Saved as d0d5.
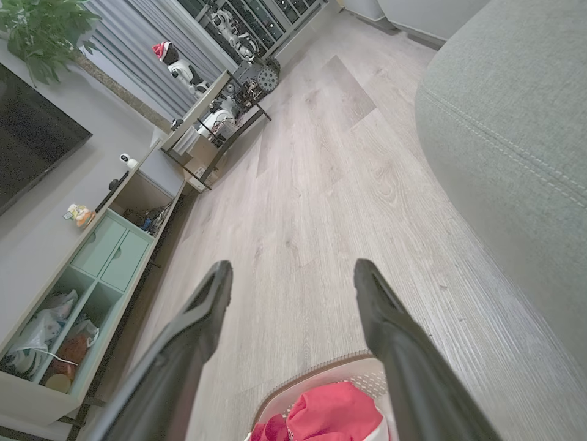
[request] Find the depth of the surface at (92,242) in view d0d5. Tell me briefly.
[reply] 1.59 m, roughly.
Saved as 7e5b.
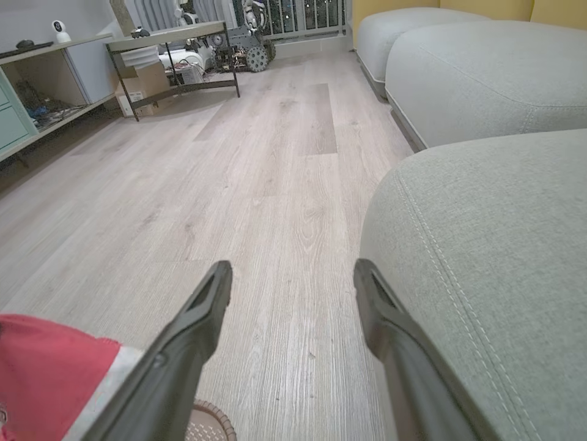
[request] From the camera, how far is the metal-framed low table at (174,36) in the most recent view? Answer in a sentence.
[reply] The camera is 1.90 m from the metal-framed low table at (174,36) in the most recent view.
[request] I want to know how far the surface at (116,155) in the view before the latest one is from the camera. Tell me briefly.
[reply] Around 2.60 m.
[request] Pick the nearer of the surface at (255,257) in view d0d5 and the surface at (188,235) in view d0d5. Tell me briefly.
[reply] The surface at (255,257) in view d0d5.
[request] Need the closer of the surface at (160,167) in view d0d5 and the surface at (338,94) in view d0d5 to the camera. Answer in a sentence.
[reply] That would be the surface at (338,94) in view d0d5.
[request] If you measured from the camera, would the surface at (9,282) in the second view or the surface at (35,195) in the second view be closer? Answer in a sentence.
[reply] The surface at (9,282) in the second view is in front.
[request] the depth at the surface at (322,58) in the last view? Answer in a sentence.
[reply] It's roughly 3.00 m from the lens.
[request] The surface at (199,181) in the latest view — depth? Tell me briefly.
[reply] Around 1.22 m.
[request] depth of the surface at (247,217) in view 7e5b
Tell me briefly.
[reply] Maybe 0.98 m.
